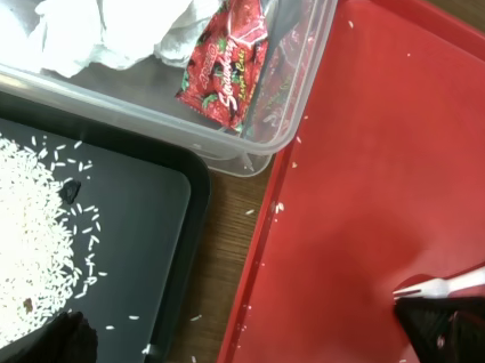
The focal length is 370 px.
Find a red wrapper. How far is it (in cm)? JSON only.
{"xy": [227, 57], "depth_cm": 27.2}
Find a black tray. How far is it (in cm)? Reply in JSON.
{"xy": [148, 186], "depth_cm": 26.7}
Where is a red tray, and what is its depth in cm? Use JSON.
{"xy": [417, 183], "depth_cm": 33.6}
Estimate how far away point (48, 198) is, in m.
0.247
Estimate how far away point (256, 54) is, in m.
0.279
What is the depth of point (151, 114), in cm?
18.8
